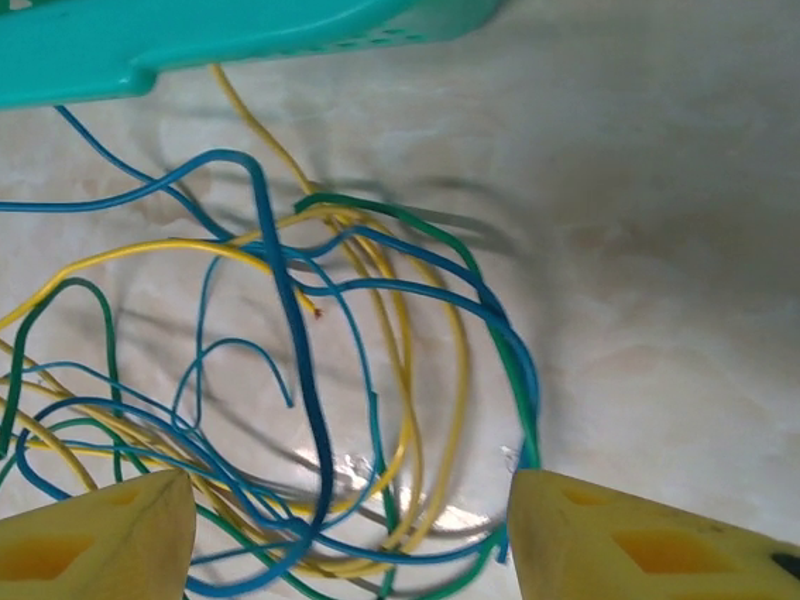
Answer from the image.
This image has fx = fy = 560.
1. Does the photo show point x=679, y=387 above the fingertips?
yes
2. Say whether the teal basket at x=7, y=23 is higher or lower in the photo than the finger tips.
higher
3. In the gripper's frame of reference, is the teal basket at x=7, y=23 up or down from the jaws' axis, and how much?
2.8 inches up
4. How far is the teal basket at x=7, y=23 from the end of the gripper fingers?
~4.0 inches
